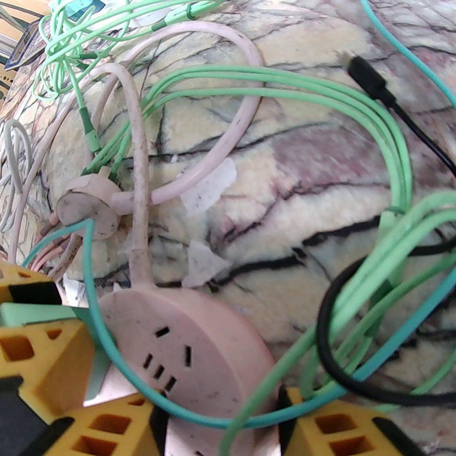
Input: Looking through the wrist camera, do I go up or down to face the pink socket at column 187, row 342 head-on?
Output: up
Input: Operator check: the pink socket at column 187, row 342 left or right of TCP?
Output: left
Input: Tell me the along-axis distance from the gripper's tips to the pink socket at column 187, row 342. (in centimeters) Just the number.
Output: 0.6
